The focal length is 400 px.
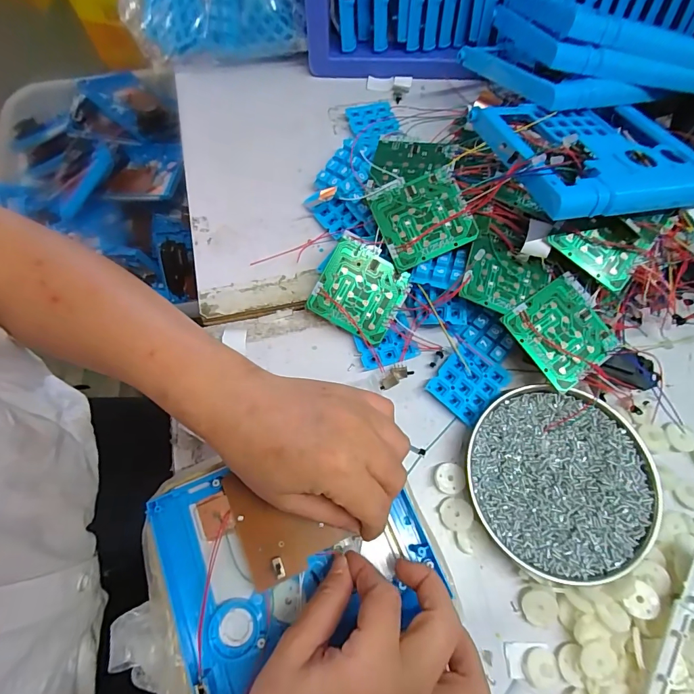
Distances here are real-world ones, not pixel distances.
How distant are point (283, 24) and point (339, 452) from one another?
472 mm

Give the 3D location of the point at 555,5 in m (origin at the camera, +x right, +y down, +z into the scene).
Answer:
(0.197, -0.323, 0.384)

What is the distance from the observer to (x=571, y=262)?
32.5 cm

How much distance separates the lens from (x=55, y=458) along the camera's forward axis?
11.10 inches

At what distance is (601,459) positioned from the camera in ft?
1.021

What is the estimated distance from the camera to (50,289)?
0.249m

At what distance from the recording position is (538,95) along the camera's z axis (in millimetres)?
344

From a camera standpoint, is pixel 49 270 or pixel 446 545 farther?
pixel 446 545

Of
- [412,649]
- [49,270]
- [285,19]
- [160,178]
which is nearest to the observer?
[412,649]

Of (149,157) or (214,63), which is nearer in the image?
(214,63)

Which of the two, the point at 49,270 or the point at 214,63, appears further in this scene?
the point at 214,63

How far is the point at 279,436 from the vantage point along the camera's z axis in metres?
0.217

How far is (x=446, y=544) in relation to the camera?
30.7 cm

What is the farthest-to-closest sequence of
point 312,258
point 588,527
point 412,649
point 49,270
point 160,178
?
point 160,178 > point 312,258 > point 588,527 > point 49,270 > point 412,649

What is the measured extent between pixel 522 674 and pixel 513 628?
2.6cm

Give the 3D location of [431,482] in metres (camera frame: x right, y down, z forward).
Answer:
(0.066, 0.106, 0.317)

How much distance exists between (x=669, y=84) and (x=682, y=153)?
0.307 feet

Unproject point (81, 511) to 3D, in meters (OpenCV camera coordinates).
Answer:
(-0.190, 0.117, 0.283)

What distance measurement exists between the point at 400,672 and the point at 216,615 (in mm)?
123

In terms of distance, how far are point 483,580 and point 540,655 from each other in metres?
0.055

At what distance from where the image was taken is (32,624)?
0.226m

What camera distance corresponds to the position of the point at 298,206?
0.398 metres

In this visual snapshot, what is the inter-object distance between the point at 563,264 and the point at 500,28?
0.267 m
